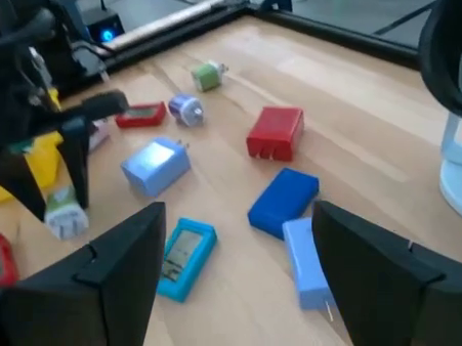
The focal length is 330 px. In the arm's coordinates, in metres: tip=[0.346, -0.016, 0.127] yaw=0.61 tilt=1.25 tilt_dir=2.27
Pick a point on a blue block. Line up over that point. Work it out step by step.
Blue block: at (280, 206)
Spot straight below the gripper: below the image
Error right in the image ≈ 0.014 m
Error up in the image ≈ 0.113 m
Image right, in the arm's axes = (cos(yaw), sin(yaw)) = (cos(0.61), sin(0.61)) = (0.820, 0.573)
Image up, in the arm's axes = (-sin(yaw), cos(yaw)) = (-0.573, 0.820)
Move = error right · image right + error up · image up = 0.014 · (0.820, 0.573) + 0.113 · (-0.573, 0.820) = (-0.053, 0.101) m
Goal = tip + move = (0.346, -0.016) + (-0.053, 0.101) = (0.293, 0.085) m
Distance to move = √((-0.053)² + 0.101²) = 0.114 m
Lined up before the move (within 0.02 m)? 0.114 ≥ 0.02, so no
